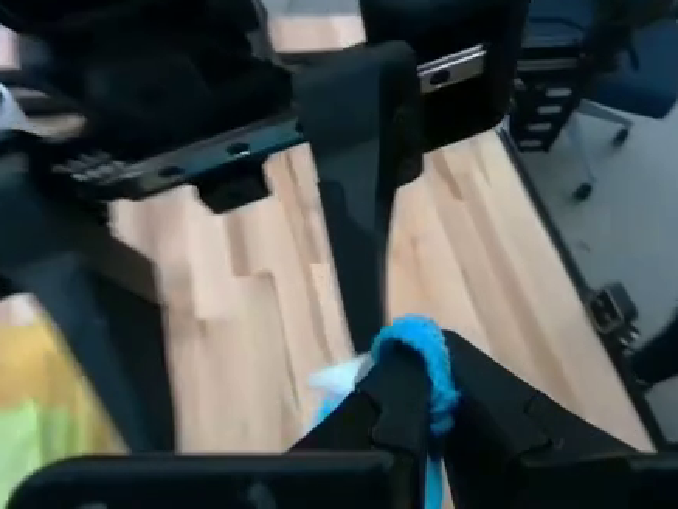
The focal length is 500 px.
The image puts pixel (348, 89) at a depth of twelve centimetres.
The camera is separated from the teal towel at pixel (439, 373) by eight centimetres.
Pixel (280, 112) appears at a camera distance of fourteen centimetres.
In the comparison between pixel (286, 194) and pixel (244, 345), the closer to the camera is pixel (244, 345).
